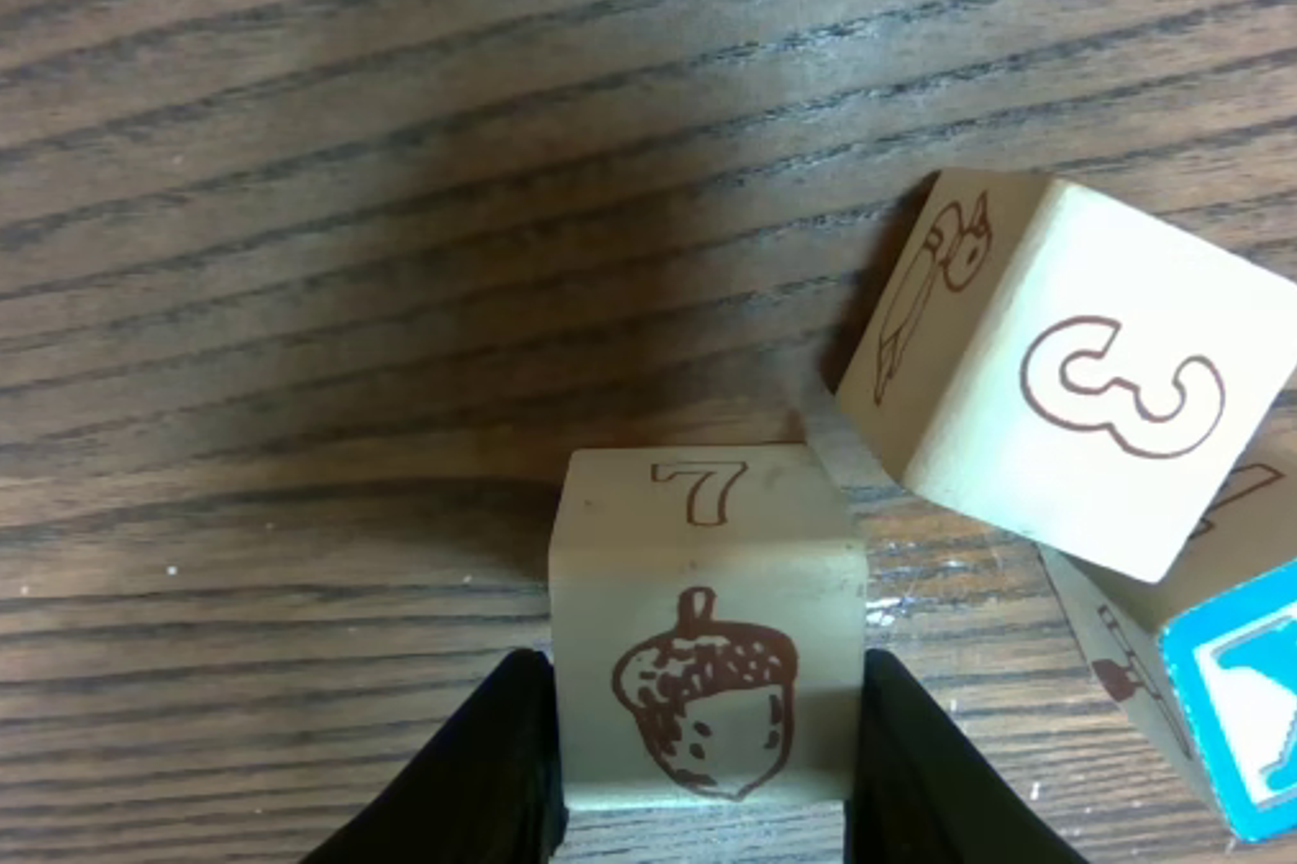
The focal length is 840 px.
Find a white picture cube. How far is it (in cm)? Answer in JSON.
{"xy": [1082, 347], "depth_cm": 7.3}
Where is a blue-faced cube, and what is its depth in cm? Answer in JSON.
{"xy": [1295, 670], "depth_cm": 8.3}
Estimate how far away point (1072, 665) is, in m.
0.119
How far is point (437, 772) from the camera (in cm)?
6.6
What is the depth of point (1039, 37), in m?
0.093
